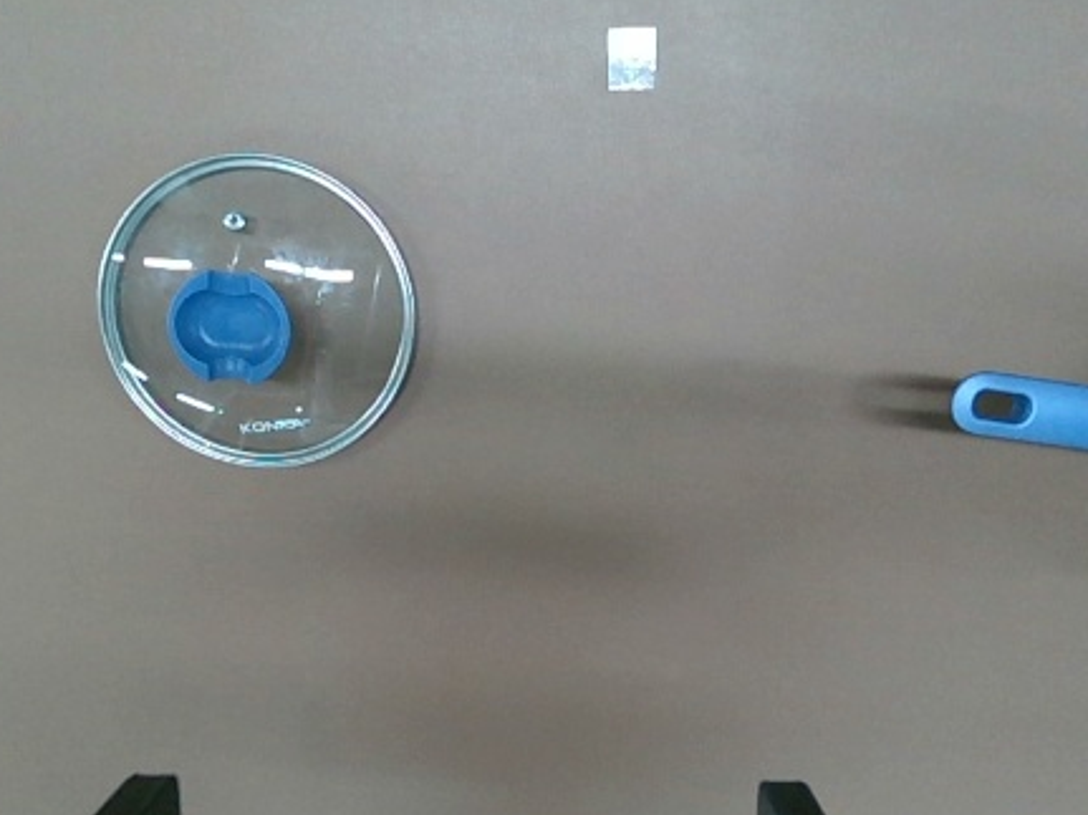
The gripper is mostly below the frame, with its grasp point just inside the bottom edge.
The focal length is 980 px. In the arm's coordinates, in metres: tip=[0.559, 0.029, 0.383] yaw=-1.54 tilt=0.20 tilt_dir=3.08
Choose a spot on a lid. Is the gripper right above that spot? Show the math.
Lid: pixel (253, 309)
Spot straight below the gripper: (528, 343)
Error right in the image ≈ -0.136 m
Error up in the image ≈ 0.029 m
Image right, in the arm's axes = (cos(yaw), sin(yaw)) = (cos(-1.54), sin(-1.54)) = (0.031, -1.000)
Image up, in the arm's axes = (-sin(yaw), cos(yaw)) = (1.000, 0.031)
Move = error right × image right + error up × image up = -0.136 × (0.031, -1.000) + 0.029 × (1.000, 0.031) = (0.025, 0.137) m
Goal = tip + move = (0.559, 0.029) + (0.025, 0.137) = (0.584, 0.166) m
Distance to move = √(0.025² + 0.137²) = 0.139 m
Lined up (within 0.02 m)? 0.139 ≥ 0.02, so no
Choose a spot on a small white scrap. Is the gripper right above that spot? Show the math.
Small white scrap: pixel (637, 59)
Spot straight below the gripper: (528, 343)
Error right in the image ≈ 0.059 m
Error up in the image ≈ 0.147 m
Image right, in the arm's axes = (cos(yaw), sin(yaw)) = (cos(-1.54), sin(-1.54)) = (0.031, -1.000)
Image up, in the arm's axes = (-sin(yaw), cos(yaw)) = (1.000, 0.031)
Move = error right × image right + error up × image up = 0.059 × (0.031, -1.000) + 0.147 × (1.000, 0.031) = (0.149, -0.054) m
Goal = tip + move = (0.559, 0.029) + (0.149, -0.054) = (0.708, -0.025) m
Distance to move = √(0.149² + (-0.054)²) = 0.158 m
Lined up (within 0.02 m)? 0.158 ≥ 0.02, so no
